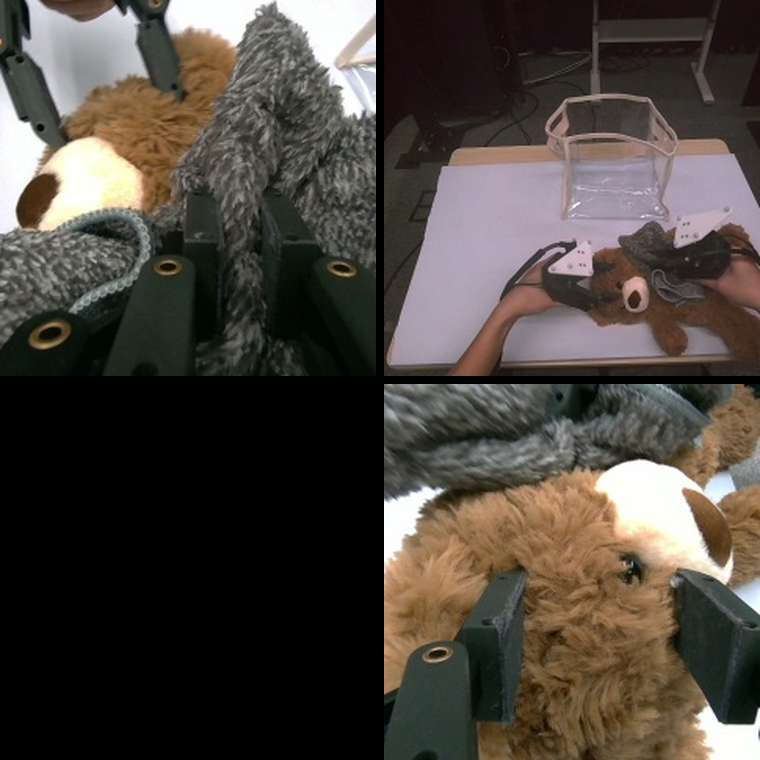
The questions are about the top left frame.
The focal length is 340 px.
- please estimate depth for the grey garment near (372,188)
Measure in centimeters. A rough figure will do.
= 9
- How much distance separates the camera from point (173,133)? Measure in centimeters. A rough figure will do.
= 14
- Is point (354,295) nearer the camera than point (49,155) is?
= Yes
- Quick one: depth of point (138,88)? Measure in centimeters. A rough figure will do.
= 15
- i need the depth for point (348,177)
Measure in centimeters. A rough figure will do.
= 9
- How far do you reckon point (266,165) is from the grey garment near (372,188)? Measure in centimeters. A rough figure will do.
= 3
